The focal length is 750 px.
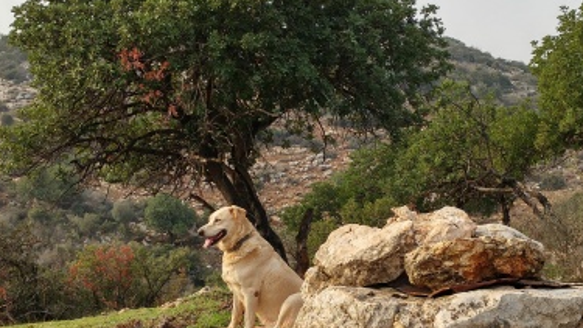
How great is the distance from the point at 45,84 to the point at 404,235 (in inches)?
253

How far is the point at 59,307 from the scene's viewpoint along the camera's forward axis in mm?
17028

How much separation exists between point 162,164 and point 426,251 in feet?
23.9

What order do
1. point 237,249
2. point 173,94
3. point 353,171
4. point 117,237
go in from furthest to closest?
point 117,237
point 353,171
point 173,94
point 237,249

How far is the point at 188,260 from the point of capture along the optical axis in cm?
2280

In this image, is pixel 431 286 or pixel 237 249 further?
pixel 237 249

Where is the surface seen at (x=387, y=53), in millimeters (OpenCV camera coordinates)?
(1531, -1736, 11949)

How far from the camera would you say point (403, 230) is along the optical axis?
22.4ft

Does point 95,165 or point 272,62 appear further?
point 95,165

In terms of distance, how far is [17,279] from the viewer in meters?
17.0

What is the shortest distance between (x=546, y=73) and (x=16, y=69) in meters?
39.6

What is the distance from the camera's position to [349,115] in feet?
39.0

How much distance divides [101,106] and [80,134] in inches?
40.9

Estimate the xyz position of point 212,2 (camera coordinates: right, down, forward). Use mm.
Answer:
(-999, -2048, 9786)

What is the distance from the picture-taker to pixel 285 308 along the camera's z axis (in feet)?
27.7

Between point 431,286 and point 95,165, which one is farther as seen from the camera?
point 95,165

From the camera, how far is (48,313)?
663 inches

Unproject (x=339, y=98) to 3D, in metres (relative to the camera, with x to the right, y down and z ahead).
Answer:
(0.72, -0.96, 11.21)

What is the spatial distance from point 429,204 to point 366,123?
3.11 meters

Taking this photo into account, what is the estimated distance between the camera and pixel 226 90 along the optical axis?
10626 mm

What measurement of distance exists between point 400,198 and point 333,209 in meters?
3.51

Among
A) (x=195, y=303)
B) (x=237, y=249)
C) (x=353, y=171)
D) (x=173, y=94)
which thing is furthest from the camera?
(x=353, y=171)

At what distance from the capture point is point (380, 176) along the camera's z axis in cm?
1575
